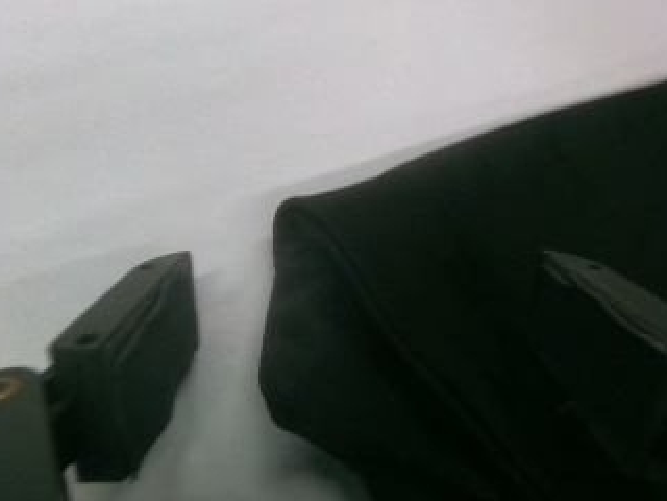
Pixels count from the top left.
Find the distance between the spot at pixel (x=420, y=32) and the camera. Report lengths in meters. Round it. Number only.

0.15

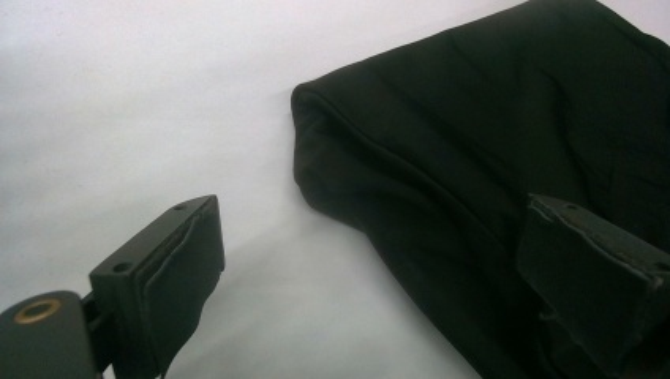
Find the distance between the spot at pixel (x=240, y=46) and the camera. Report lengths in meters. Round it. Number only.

0.16

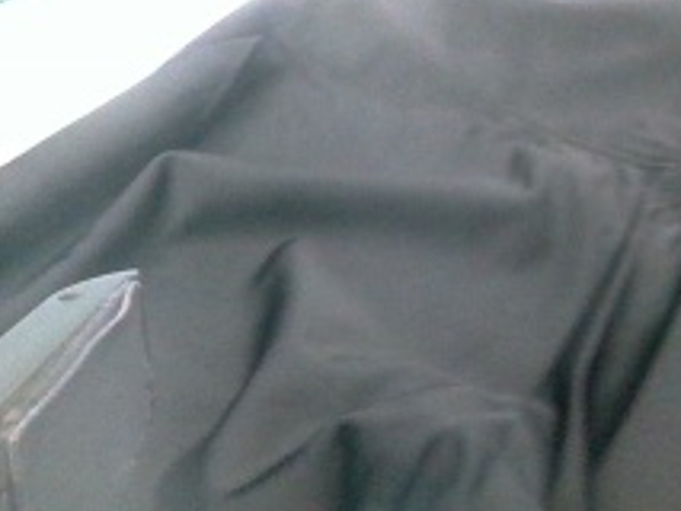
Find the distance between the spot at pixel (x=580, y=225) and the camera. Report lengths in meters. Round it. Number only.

0.20

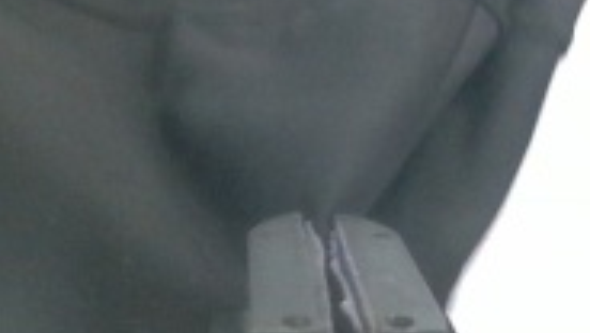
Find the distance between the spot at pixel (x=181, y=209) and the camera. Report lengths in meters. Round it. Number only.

0.16

